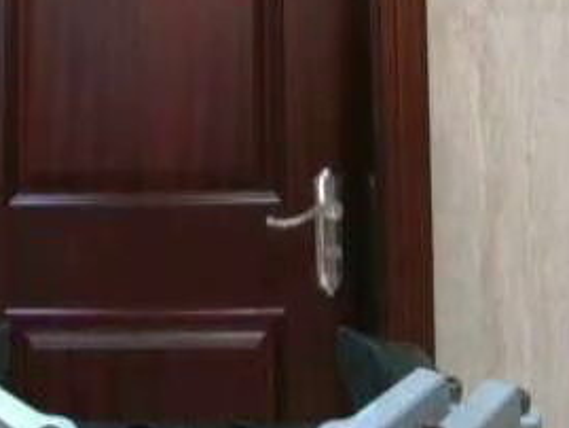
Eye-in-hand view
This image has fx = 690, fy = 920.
What is the distance between the camera and the spot at column 49, row 304 (meters)? Format: JSON
Answer: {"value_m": 1.040}
What depth does the camera see the spot at column 339, row 257 at (meters)? Format: JSON
Answer: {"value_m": 1.101}
What's the range from the camera to the spot at column 240, row 380 (meters)? Format: JSON
Answer: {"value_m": 1.095}
depth from camera for the spot at column 261, row 181
Give it in meters. Format: JSON
Answer: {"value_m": 1.094}
Let me know the depth of the spot at column 491, row 30. Give it in meters. Format: JSON
Answer: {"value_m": 1.047}
Looking at this photo, what's the depth of the spot at column 331, row 126 (meters)? Format: JSON
Answer: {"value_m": 1.109}
Need depth of the spot at column 108, row 191 from the camera. Give it in meters. Format: JSON
Answer: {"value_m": 1.054}
